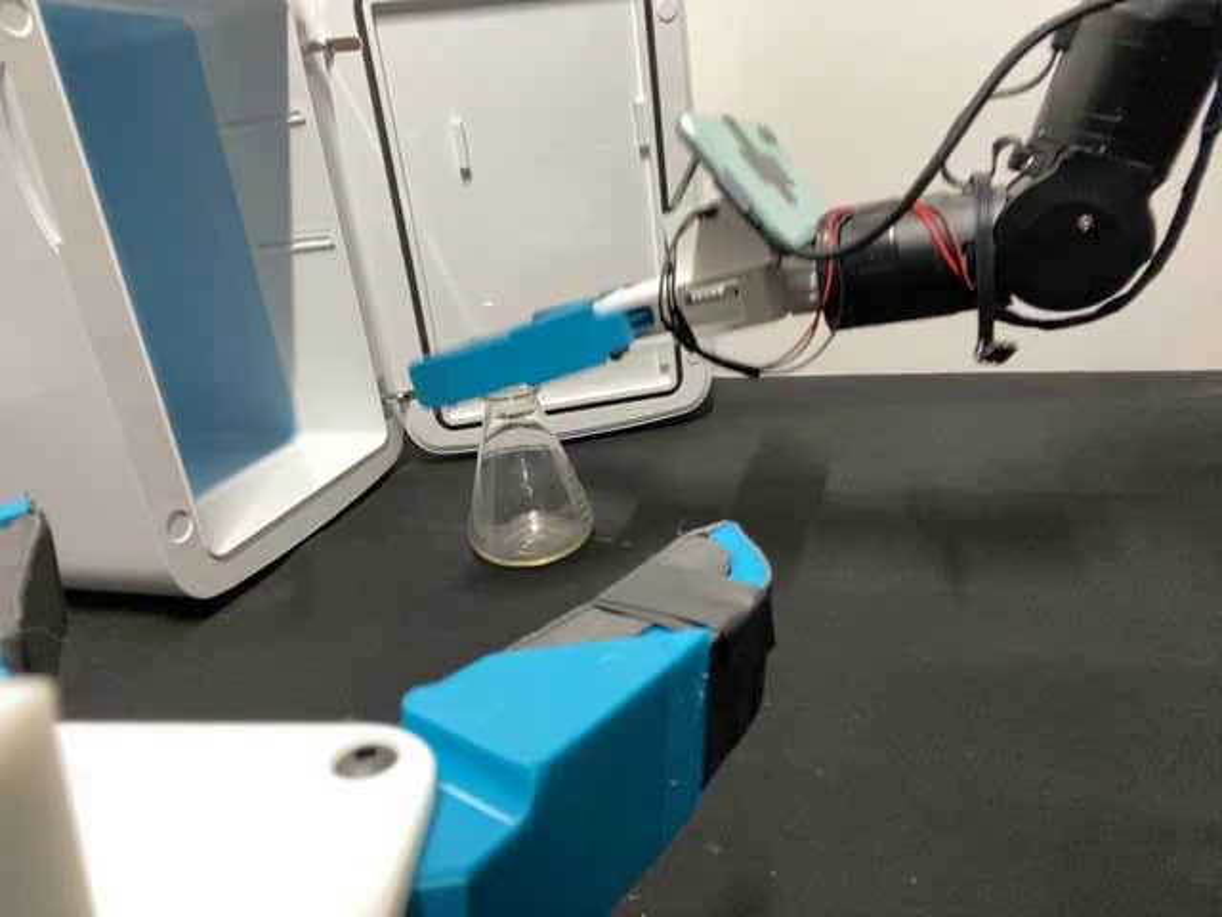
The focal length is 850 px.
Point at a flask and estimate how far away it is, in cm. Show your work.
Position in the image: (526, 493)
Opposite edges: (474, 479), (579, 479)
Apparent size = 579 - 474 = 105 px
Real size ≈ 6.6 cm
Depth = focal length · real size / apparent size = 850 · 6.6 / 105 = 53.4 cm
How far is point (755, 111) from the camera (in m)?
0.765
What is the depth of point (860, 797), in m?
0.320
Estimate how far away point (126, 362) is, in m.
0.449
